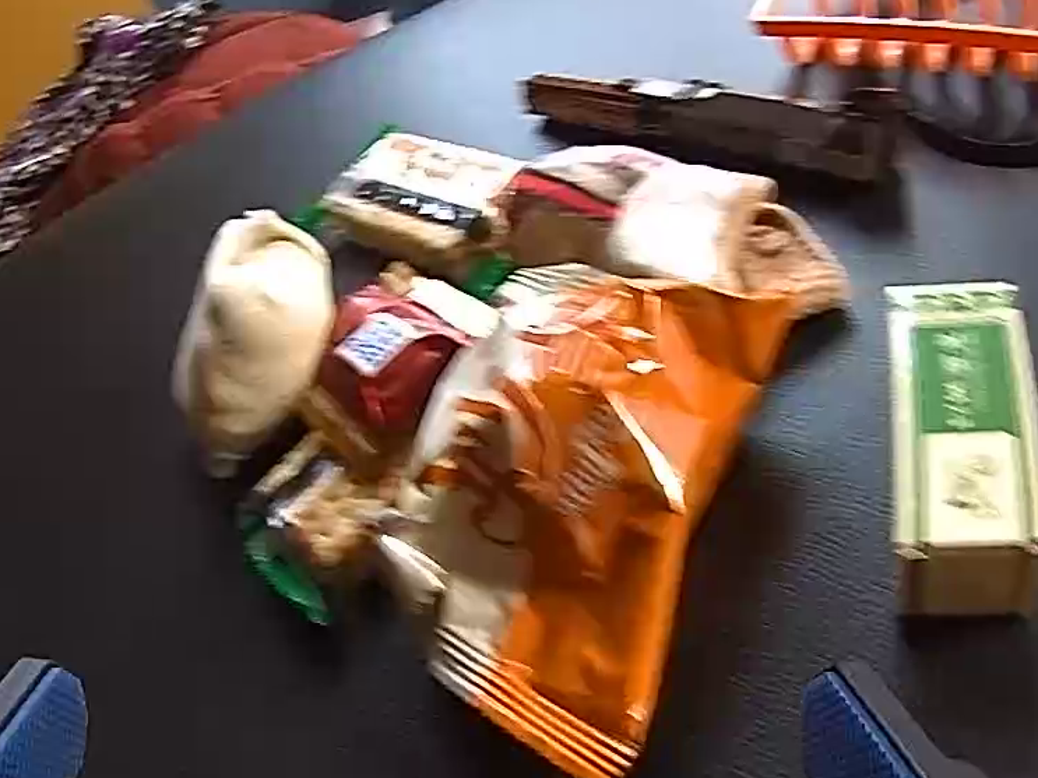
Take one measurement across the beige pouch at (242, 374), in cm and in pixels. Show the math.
True size ≈ 8.7 cm
Endpoints: (213, 471), (290, 224)
Apparent size = √((290 - 213)² + (471 - 224)²) = 259 px
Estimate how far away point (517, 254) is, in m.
0.26
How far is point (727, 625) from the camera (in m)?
0.18
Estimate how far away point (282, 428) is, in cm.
29.2
